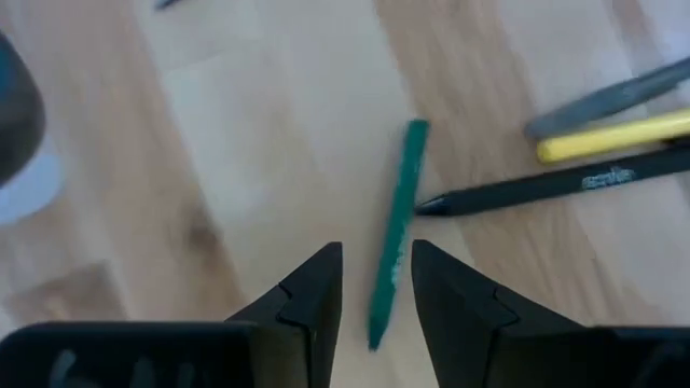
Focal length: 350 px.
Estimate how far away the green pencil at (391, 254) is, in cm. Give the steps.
Physical size ≈ 8.9 cm
Opposite edges: (373, 349), (419, 120)
Size in pixels = √((419 − 373)² + (349 − 120)²) = 234 px
Distance from the camera = focal length × physical size ÷ size in pixels = 350 × 8.9 ÷ 234 = 13.3 cm
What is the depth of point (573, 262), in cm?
13.7
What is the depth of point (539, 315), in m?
0.061
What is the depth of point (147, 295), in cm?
13.1
